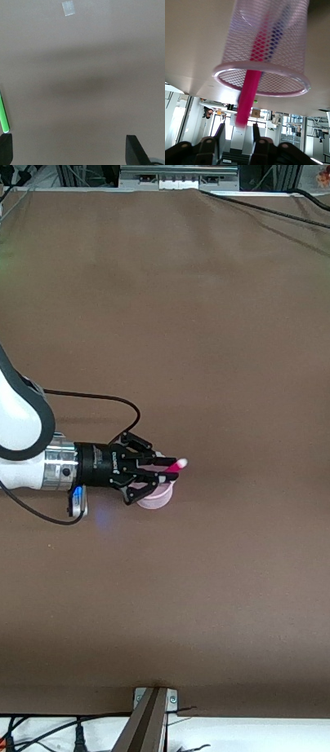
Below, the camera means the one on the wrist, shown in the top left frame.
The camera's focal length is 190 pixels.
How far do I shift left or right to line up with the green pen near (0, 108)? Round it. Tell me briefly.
19 centimeters left, approximately.
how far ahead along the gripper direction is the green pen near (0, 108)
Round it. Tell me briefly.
Still 31 centimeters.
